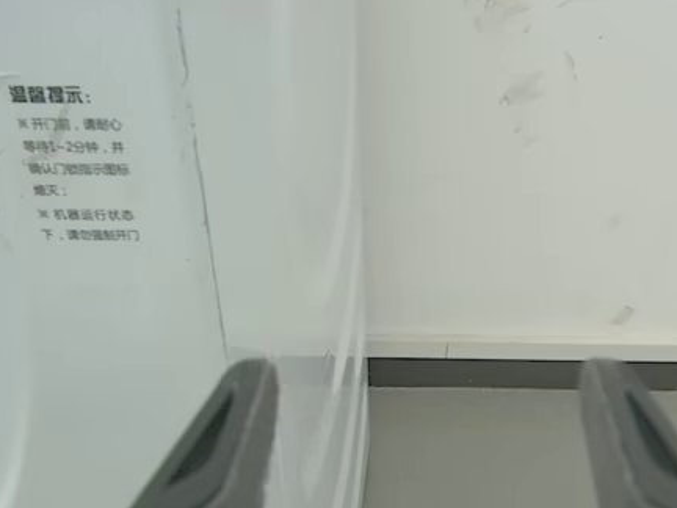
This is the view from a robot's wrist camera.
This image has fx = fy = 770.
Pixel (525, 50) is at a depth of 0.80 m.
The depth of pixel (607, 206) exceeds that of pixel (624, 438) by 0.76 m.
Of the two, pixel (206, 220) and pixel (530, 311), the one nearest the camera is pixel (206, 220).
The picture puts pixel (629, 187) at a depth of 0.84 m.
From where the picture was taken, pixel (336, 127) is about 0.56 m away.
